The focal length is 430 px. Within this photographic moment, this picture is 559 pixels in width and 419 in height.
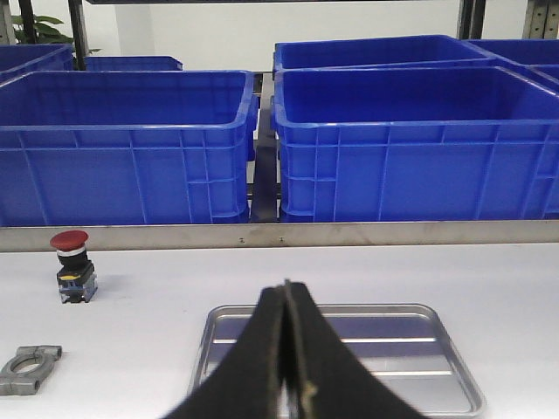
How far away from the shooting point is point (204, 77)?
82.1 cm

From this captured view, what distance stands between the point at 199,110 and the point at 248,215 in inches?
12.21

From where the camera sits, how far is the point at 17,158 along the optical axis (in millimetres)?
564

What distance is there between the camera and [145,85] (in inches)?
32.48

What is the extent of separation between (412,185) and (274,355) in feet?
1.802

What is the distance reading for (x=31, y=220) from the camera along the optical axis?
613 mm

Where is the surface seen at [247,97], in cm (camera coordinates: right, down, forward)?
(-4.5, -15.8, 66.5)

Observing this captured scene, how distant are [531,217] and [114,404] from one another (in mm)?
577

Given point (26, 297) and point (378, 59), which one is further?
point (378, 59)

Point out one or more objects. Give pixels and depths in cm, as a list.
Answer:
- tray (440, 340): 42.2 cm

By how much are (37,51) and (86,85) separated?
39.2 centimetres

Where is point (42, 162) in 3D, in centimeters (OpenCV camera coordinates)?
(-30.7, -4.8, 56.8)

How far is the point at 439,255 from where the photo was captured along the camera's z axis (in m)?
0.584

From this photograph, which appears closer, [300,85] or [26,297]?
[26,297]

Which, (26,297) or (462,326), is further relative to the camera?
(26,297)

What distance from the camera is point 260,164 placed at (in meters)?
0.812

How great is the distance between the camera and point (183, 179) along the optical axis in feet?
1.915

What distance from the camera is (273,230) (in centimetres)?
61.4
